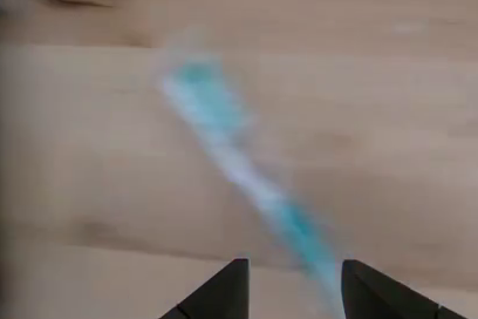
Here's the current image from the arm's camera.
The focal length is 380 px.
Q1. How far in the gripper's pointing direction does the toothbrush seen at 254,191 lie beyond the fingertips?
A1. Roughly 66 millimetres.

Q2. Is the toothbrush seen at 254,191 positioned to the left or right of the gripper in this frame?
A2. My answer: left.

